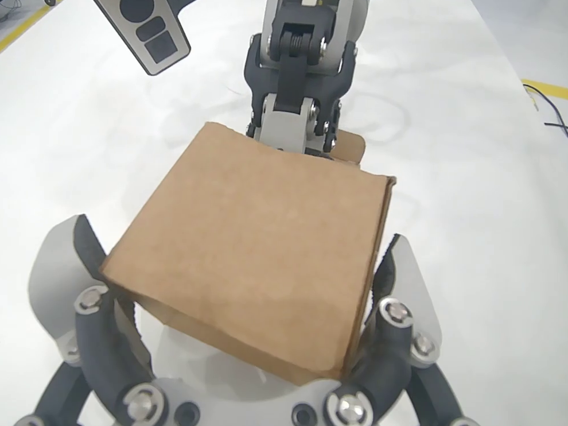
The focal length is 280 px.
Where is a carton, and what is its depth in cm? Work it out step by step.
Location: (253, 242)
Edge pixels: (140, 211), (367, 288)
Apparent span = sqrt((367 - 140)**2 + (288 - 211)**2) = 240 px
Physical span ~ 8.4 cm
Depth = focal length * physical span / apparent span = 280 * 8.4 / 240 = 9.8 cm
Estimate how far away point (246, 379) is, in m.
0.14
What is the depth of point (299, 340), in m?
0.08
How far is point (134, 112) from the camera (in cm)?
24.7
